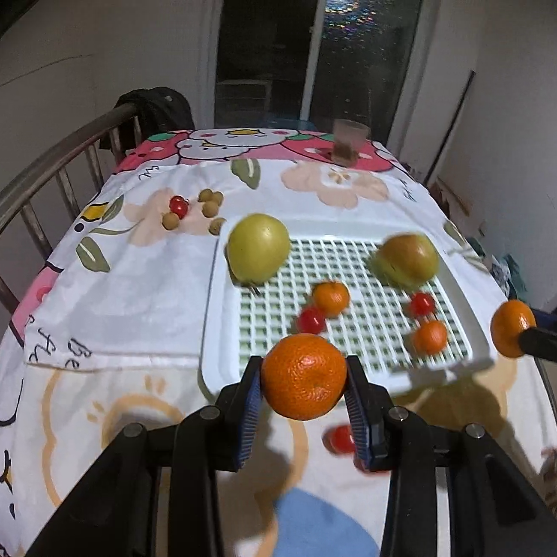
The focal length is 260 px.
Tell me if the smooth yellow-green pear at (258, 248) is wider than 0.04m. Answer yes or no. yes
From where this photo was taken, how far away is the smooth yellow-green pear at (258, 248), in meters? roughly 0.260m
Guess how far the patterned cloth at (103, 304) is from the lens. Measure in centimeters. roughly 25.1cm
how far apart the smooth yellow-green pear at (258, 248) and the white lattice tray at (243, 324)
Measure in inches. roughly 3.0in
